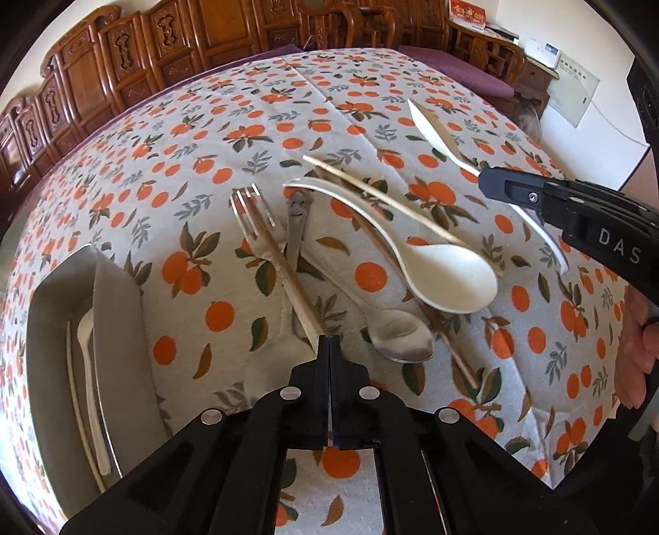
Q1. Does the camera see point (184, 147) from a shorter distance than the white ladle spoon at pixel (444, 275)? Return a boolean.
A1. false

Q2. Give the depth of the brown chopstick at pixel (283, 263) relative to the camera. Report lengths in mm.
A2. It's about 162 mm away.

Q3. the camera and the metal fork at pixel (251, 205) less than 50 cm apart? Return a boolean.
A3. true

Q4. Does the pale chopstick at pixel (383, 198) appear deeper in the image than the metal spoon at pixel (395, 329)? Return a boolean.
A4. true

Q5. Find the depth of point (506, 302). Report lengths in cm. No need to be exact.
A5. About 15 cm.

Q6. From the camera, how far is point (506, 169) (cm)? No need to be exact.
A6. It's 11 cm away.

